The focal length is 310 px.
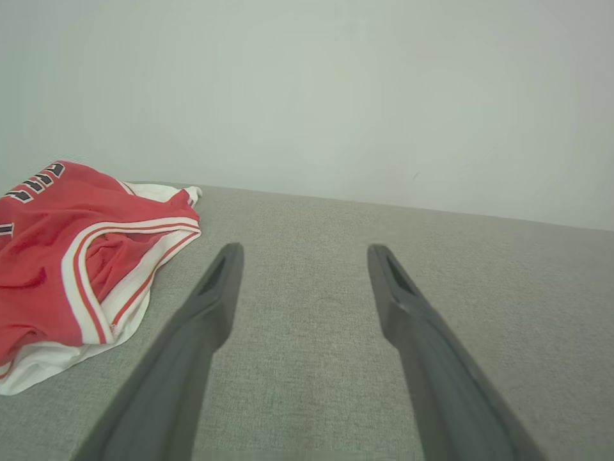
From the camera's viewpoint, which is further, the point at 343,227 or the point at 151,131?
the point at 151,131

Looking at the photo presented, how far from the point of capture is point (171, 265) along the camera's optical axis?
0.283m

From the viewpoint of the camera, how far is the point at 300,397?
19.3 cm

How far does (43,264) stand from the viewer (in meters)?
0.210

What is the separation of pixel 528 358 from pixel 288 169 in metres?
0.507

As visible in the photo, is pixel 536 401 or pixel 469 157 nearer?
pixel 536 401

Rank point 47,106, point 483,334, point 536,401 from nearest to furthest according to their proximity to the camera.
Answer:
point 536,401, point 483,334, point 47,106

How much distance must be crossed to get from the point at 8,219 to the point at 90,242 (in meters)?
0.064

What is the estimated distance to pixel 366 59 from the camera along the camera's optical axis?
55.4 centimetres

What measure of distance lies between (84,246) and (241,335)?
14.5cm

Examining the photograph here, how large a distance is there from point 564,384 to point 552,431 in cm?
4.6

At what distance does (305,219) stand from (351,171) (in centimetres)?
29.5

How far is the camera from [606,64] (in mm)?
560

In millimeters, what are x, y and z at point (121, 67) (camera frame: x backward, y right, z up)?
(-548, -340, 299)

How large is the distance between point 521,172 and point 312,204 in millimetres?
494

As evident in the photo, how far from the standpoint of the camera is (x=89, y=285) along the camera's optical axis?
0.209 metres

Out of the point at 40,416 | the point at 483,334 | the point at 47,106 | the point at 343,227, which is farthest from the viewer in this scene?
the point at 47,106

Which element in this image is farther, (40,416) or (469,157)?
(469,157)

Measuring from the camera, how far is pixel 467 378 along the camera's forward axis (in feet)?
0.202

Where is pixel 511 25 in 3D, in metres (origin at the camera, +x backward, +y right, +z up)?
(-0.534, 0.352, 0.351)

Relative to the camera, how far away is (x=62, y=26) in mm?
516

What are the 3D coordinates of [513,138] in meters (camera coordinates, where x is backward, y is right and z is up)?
(-0.618, 0.407, 0.181)

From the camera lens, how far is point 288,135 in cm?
60.9
